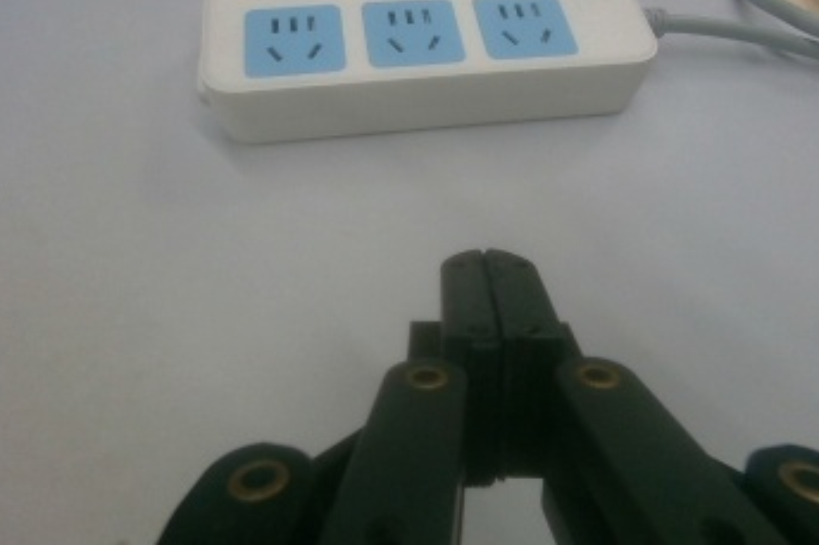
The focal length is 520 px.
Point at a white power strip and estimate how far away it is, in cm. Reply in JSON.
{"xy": [344, 53], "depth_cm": 18.1}
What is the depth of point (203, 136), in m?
0.20
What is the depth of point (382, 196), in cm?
19.1
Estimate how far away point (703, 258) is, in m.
0.19
